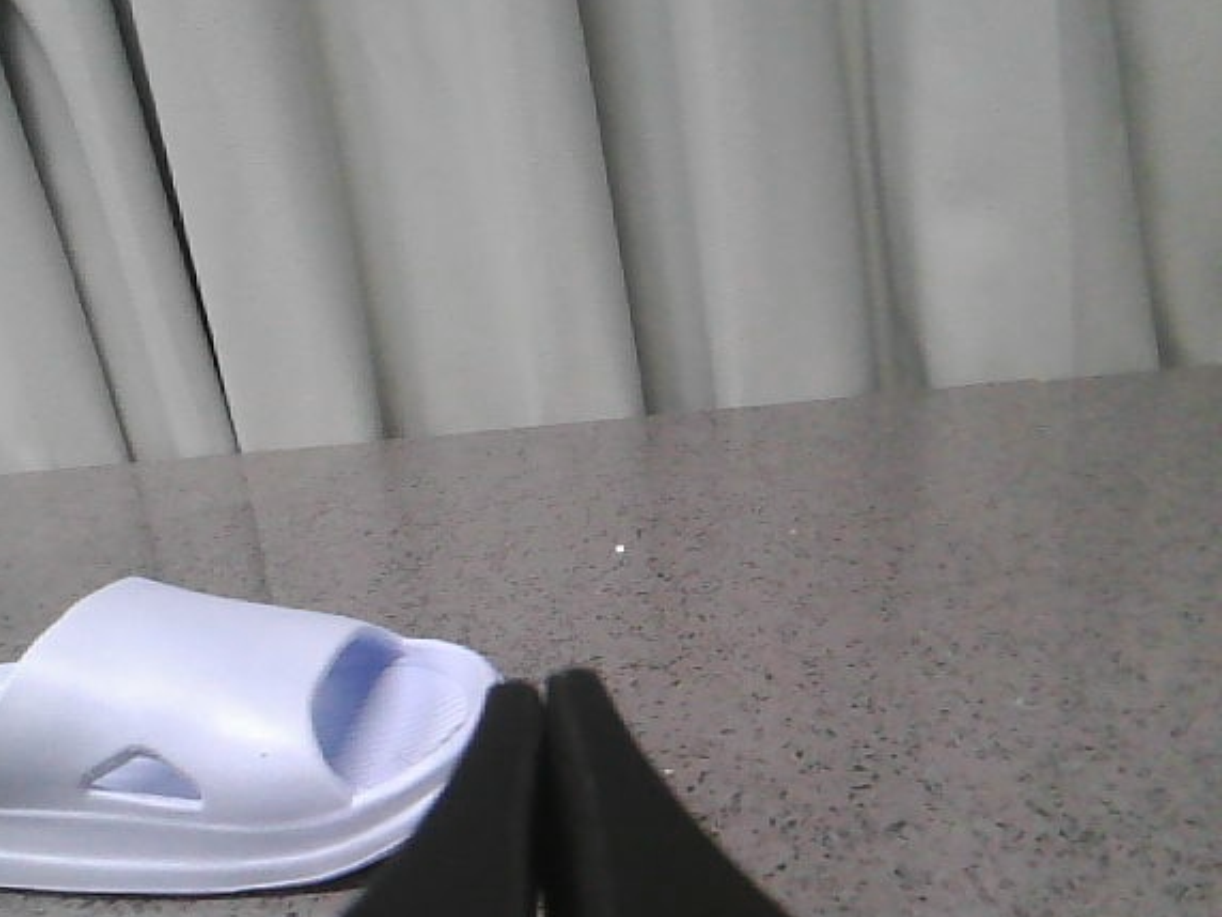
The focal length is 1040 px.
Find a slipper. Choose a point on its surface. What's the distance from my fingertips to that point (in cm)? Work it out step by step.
Where the fingertips would meet: at (552, 754), depth ≈ 11.7 cm
Slipper: at (180, 742), depth ≈ 26.5 cm
Forward = object depth - fingertip depth = 26.5 - 11.7 = 14.8 cm
Right of the fingertips ≈ -9.3 cm
Down from the fingertips ≈ 3.7 cm
Total distance = √(forward² + right² + down²) = √(14.8² + (-9.3)² + 3.7²) = 17.9 cm
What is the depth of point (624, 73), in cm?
59.8
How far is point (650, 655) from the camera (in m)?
0.358
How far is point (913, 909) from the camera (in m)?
0.234
